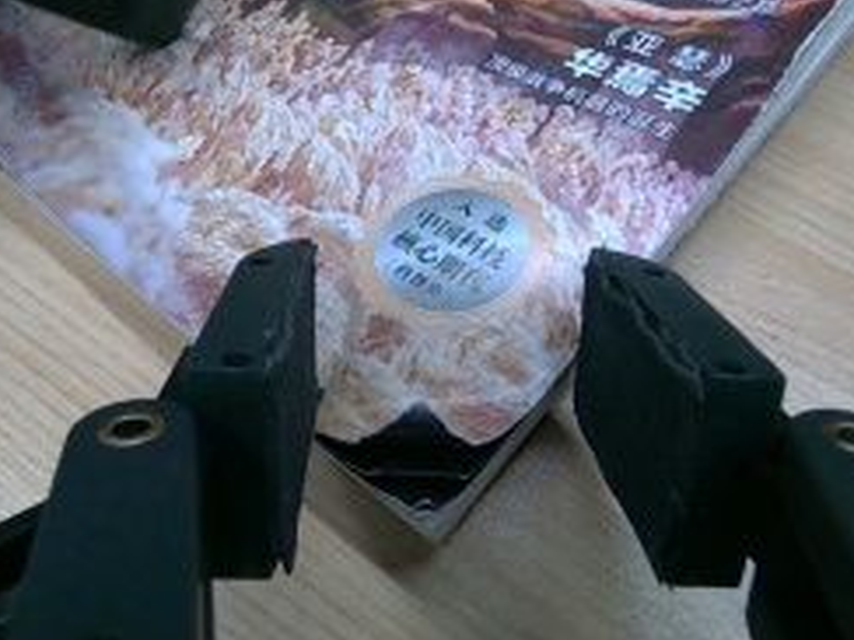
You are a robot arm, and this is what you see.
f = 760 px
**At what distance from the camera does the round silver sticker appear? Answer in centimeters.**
11.0

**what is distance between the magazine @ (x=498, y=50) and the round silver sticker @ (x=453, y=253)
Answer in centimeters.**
5.5

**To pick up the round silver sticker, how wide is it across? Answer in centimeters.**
2.2

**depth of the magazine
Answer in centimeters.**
14.6

